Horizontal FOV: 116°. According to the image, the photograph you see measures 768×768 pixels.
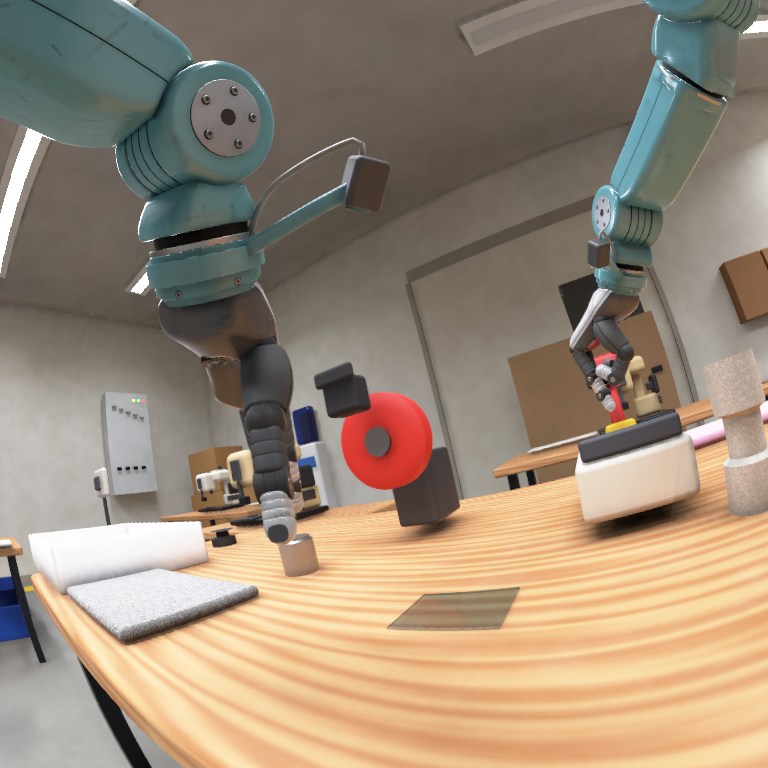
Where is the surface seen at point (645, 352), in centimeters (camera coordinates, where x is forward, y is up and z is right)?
(256.1, 25.6, 212.3)

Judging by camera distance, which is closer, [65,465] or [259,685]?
[259,685]

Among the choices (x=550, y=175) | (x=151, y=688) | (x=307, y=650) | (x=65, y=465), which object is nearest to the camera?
(x=151, y=688)

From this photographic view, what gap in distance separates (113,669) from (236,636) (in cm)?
12.8

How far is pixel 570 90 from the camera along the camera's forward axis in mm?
2758

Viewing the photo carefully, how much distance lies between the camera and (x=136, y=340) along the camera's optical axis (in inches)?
219.28

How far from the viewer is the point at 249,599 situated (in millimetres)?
405

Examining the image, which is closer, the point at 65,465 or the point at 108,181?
the point at 108,181

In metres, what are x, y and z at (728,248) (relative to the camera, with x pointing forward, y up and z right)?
(2.633, 1.430, 3.635)

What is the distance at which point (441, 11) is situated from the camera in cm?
190.0

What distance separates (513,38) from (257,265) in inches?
143.02

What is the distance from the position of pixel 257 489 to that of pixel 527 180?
15.681 ft

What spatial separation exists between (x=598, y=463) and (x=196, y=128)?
1.410 ft

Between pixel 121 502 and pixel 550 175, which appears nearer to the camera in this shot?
pixel 550 175

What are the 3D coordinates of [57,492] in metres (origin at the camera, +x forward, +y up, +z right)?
(3.736, -1.512, -4.549)

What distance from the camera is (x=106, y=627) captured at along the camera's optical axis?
0.278m

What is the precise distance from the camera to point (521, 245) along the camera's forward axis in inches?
150.77

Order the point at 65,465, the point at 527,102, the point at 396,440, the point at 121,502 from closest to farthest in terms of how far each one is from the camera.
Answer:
the point at 396,440 → the point at 527,102 → the point at 65,465 → the point at 121,502

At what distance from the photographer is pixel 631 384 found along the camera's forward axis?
1662 millimetres

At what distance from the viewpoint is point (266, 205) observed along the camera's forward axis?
3.909m

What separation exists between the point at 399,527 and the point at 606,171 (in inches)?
178.68

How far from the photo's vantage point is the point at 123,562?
0.524 m

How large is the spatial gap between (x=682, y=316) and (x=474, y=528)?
3813 millimetres
